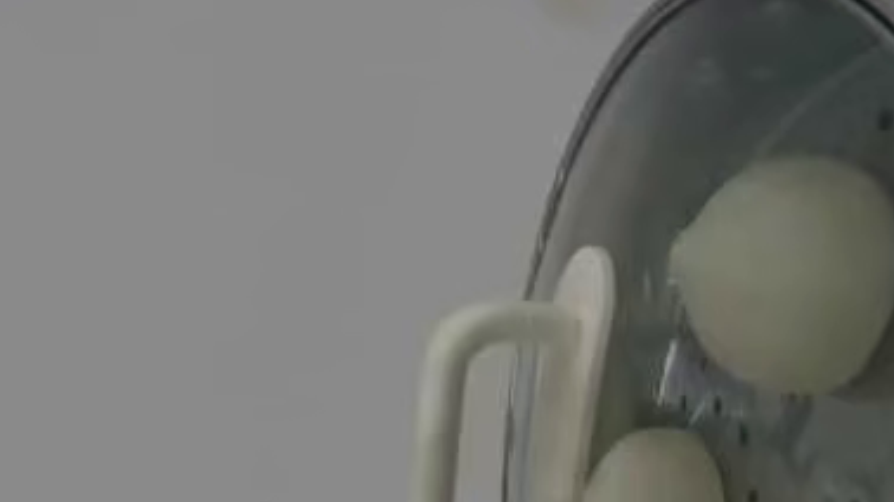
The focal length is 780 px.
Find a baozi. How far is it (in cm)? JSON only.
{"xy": [786, 271], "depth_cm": 23.7}
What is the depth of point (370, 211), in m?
0.576
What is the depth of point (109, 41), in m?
0.568
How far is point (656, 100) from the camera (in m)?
0.271
